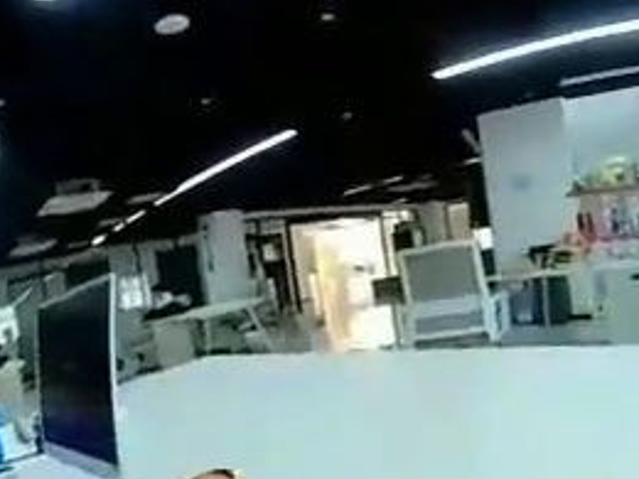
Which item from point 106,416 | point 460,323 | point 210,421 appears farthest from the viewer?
point 460,323

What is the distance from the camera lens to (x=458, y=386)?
30.72 inches

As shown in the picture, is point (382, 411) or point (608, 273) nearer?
point (382, 411)

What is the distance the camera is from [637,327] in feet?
8.360

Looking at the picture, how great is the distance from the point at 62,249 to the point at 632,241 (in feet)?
18.893

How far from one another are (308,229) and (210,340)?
150.0 centimetres

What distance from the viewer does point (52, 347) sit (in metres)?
0.737

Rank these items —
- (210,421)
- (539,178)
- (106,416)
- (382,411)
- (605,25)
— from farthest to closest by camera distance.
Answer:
(539,178) > (605,25) > (210,421) > (382,411) > (106,416)

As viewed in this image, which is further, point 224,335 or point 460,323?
point 224,335

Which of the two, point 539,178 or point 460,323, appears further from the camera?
point 539,178

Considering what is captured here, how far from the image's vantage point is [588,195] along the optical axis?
356.5 centimetres

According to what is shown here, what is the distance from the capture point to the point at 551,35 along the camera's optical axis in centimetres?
343.0

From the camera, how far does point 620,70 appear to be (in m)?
4.130

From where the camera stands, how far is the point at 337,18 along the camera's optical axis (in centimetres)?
332.5

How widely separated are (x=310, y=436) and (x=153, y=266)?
208.76 inches

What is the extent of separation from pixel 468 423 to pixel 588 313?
407.7 centimetres

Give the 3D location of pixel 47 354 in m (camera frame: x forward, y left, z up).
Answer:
(0.755, 0.455, -0.152)

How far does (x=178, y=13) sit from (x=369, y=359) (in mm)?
2719

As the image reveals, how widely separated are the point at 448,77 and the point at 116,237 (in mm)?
3882

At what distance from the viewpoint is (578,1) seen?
2963mm

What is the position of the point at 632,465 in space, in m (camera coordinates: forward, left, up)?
(0.370, -0.278, -0.200)

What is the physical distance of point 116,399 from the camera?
1.859 feet

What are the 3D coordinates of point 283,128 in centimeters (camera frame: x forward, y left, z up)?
(505.7, 38.7, 108.9)
